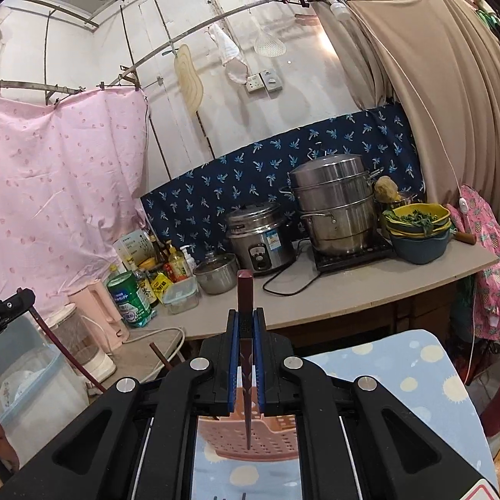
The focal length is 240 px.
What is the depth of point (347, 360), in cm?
45.4
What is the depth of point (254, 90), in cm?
101.3
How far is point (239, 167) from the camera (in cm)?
107.0
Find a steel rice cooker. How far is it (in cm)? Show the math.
Pixel: (263, 249)
Endpoints: (232, 248), (286, 230)
Apparent size = sqrt((286 - 232)**2 + (248 - 230)**2) = 57 px
Physical size ~ 22.5 cm
Depth = focal length * physical size / apparent size = 240 * 22.5 / 57 = 94.7 cm
